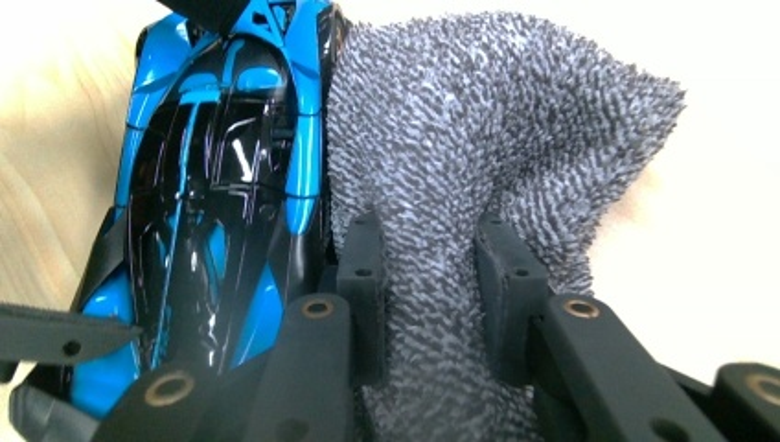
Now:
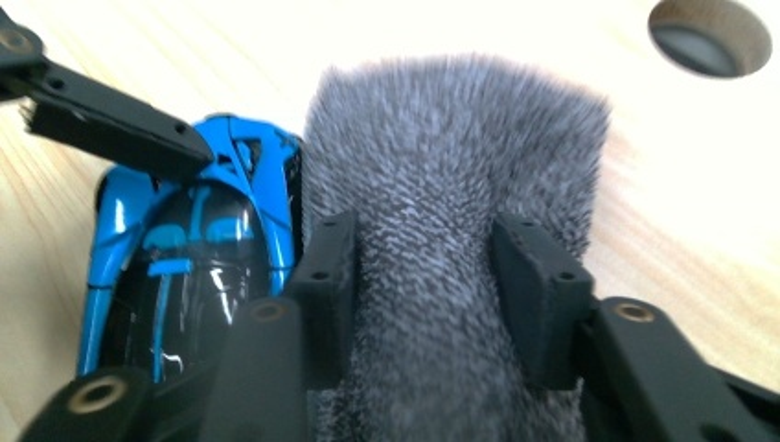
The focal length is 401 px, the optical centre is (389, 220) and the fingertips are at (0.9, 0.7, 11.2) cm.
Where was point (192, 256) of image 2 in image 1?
[221, 91]
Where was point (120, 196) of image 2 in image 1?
[159, 47]
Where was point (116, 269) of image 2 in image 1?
[150, 113]
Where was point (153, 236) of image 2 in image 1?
[187, 82]
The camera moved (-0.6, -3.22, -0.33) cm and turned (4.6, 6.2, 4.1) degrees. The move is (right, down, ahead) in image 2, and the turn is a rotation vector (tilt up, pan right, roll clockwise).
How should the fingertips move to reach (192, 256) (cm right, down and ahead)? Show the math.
In image 1: (221, 91)
Lens distortion: small
Corrected for the turn = (221, 91) rotated by (-4.6, -6.2, -4.1) degrees = (164, 134)
Parallax in y = 134 - 256 = -122 px
Pixels from centre = 134 - 220 = -86 px
Depth = (focal length · move down - pixels from centre · move ahead) / parallax = (401 · (-3.22) - (-86) · (-0.33)) / (-122) = (-1291.22 - 28.38) / (-122) = -1319.6 / (-122) = 10.8 cm
Right of the camera = (x - centre x) · depth / focal length = (192 - 389) · 10.8 / 401 = -5.3 cm
Down from the camera = (y - centre y) · depth / focal length = (256 - 220) · 10.8 / 401 = 1.0 cm
From the fingertips = (right, down, depth) - fingertips = (-5.3, 1.0, 10.8) - (0.9, 0.7, 11.2) = (-6.2, 0.3, -0.4) cm
Between the fingers? no
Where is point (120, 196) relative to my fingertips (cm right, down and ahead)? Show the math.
In image 1: (159, 47)
Lens distortion: small
Corrected for the turn = (159, 47) rotated by (-4.6, -6.2, -4.1) degrees = (94, 92)
Parallax in y = 92 - 196 = -104 px
Pixels from centre = 92 - 220 = -128 px
Depth = (focal length · move down - pixels from centre · move ahead) / parallax = (401 · (-3.22) - (-128) · (-0.33)) / (-104) = (-1291.22 - 42.24) / (-104) = -1333.46 / (-104) = 12.8 cm
Right of the camera = (x - centre x) · depth / focal length = (120 - 389) · 12.8 / 401 = -8.6 cm
Down from the camera = (y - centre y) · depth / focal length = (196 - 220) · 12.8 / 401 = -0.8 cm
From the fingertips = (right, down, depth) - fingertips = (-8.6, -0.8, 12.8) - (0.9, 0.7, 11.2) = (-9.5, -1.5, 1.6) cm
Between the fingers? no
